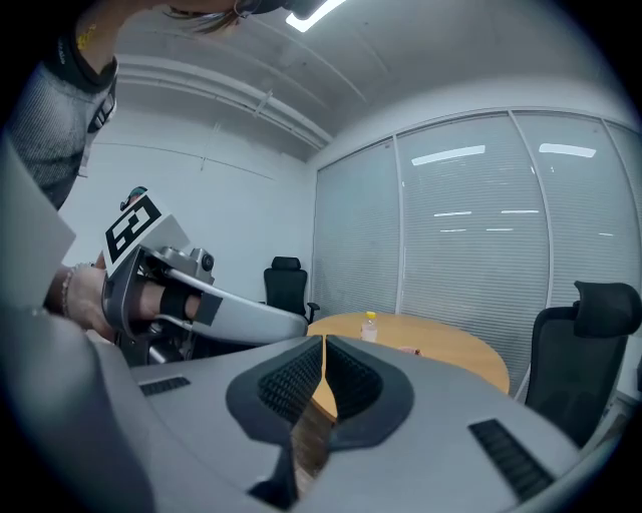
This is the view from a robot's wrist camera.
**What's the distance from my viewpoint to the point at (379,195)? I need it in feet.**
Approximately 4.3 feet.

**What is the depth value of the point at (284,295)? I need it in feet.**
Approximately 5.9 feet.

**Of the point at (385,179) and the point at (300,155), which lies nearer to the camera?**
The point at (385,179).

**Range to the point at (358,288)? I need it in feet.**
Approximately 4.7 feet.

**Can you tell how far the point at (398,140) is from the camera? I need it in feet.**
Approximately 3.7 feet.

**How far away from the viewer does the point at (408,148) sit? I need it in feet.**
Approximately 3.5 feet.

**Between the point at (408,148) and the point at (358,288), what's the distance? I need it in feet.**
Approximately 4.6 feet.

